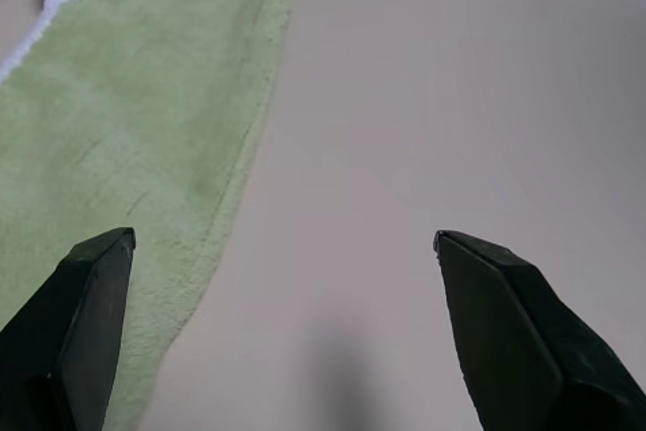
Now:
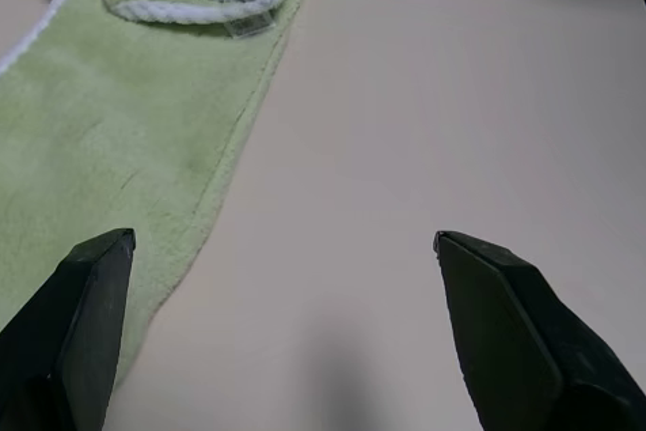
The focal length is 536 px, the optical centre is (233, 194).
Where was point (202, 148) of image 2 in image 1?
[210, 169]
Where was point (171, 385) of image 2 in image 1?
out of view
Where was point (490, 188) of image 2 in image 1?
[514, 206]
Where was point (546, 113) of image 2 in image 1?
[565, 125]
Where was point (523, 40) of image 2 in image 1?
[535, 48]
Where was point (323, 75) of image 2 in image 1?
[332, 87]
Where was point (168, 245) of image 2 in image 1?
[178, 276]
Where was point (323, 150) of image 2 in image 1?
[337, 168]
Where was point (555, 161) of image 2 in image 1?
[579, 175]
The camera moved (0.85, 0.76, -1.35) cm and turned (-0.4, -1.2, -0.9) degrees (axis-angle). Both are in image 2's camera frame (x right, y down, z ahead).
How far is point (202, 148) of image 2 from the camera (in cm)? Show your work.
Same point in image 1: (210, 169)
Lens distortion: small
Corrected for the turn = (210, 169) rotated by (0.4, 1.2, 0.9) degrees = (222, 165)
Disparity in x = 222 - 202 = 20 px
Pixels from centre = 222 - 233 = -11 px
Depth = (focal length * move right - pixels from centre * move ahead) / disparity = (536 * 0.85 - (-11) * (-1.35)) / 20 = (455.6 - 14.85) / 20 = 440.75 / 20 = 22.0 cm
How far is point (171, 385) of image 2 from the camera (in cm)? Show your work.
Same point in image 1: out of view, so can't triangulate
Depth: about 17.0 cm
